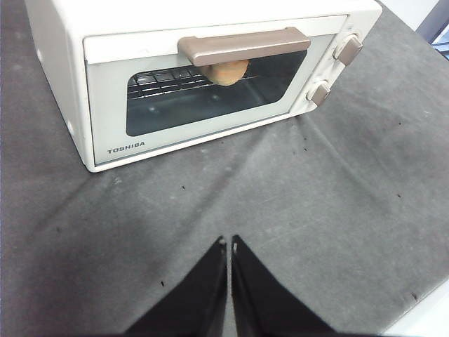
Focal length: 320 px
Determine the left-right offset of the bar handle from the fingertips.
right by 1.2 centimeters
How far is the bread from the end effector fingertips?
(a) 3.1 centimeters
(b) 26.7 centimeters
(c) 6.3 centimeters
(d) 13.0 centimeters
(b) 26.7 centimeters
how far ahead of the gripper tips is the bar handle along its axis
(a) 9.6 centimeters
(b) 5.0 centimeters
(c) 18.4 centimeters
(d) 2.6 centimeters
(c) 18.4 centimeters
